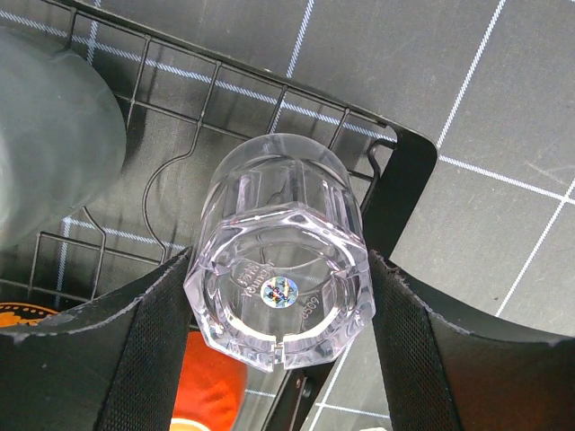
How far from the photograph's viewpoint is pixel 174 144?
212 mm

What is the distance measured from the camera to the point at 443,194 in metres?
0.236

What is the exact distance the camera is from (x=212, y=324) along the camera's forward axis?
125 mm

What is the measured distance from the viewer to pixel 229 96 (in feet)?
0.675

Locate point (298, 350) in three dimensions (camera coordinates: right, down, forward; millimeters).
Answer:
(4, 50, 130)

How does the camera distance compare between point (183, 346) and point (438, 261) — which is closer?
point (183, 346)

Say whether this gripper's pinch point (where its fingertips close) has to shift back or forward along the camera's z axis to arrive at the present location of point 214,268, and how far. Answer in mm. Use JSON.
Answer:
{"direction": "back", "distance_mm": 29}

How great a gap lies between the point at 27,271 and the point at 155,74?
157mm

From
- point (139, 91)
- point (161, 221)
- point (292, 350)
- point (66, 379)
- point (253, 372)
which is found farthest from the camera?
point (253, 372)

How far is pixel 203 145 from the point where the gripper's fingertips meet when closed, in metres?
0.101

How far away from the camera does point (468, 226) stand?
0.807ft

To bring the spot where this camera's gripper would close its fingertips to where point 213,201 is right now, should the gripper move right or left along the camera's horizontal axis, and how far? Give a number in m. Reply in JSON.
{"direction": "left", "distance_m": 0.027}

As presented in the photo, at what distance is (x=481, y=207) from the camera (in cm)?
24.2

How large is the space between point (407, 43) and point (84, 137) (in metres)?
0.179

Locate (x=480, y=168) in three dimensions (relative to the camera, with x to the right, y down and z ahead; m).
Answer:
(0.127, -0.031, 0.232)

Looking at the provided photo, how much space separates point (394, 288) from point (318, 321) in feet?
0.108

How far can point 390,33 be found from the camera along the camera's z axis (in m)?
0.202

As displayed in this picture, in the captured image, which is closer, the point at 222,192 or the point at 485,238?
the point at 222,192

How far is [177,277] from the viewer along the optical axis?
11.9 centimetres

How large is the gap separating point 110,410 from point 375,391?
0.261m

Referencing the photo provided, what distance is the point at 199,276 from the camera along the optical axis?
0.396ft

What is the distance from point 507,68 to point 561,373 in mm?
220

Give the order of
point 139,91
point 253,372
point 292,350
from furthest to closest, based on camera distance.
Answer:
point 253,372 → point 139,91 → point 292,350

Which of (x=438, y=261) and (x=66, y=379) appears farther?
(x=438, y=261)

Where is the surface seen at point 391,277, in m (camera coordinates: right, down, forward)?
(0.034, 0.021, 0.116)

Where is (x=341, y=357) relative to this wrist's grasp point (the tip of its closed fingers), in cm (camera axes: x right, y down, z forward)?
(4.4, 9.4, 12.5)
